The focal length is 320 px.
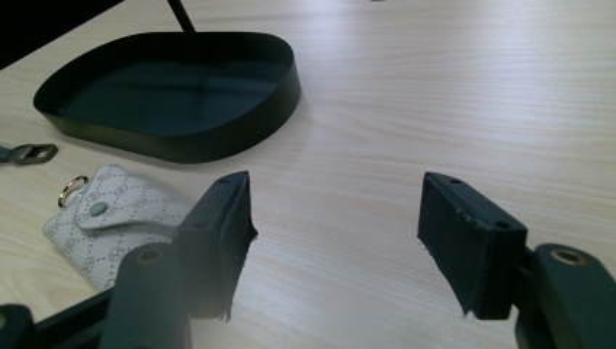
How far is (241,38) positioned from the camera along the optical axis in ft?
1.069

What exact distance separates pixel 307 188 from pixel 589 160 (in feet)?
0.540

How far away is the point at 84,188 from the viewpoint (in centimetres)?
22.5

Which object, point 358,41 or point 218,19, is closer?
point 358,41

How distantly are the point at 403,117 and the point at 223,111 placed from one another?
0.507 feet

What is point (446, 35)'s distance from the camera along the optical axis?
299mm

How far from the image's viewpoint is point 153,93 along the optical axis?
0.333 metres

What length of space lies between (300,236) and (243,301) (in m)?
0.046

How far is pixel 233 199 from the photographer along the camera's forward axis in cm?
8.4

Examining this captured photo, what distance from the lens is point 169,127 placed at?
0.933 feet

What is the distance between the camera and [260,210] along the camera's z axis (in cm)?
20.3

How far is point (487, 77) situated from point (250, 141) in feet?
0.626

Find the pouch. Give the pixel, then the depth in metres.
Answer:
(109, 218), 0.184 metres

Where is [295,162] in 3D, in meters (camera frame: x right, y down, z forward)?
(-0.008, -0.009, 0.225)

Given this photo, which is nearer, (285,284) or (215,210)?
(215,210)

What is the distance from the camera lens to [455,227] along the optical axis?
80mm

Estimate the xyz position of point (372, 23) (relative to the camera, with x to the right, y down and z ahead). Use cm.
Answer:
(7.1, -16.5, 34.5)

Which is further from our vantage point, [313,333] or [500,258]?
[313,333]
